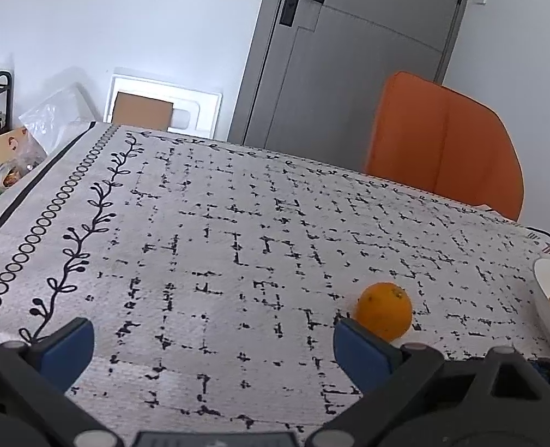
distance camera point 22,287
Measure in cm. Roughly is fine. Spell it out. -> Nineteen centimetres.
Tell which is farther away: point 204,347 or point 453,383. -> Point 204,347.
Quick one: depth of point 321,6 (cm)? Roughly is fine. Spell it out. -> One hundred forty-six centimetres.
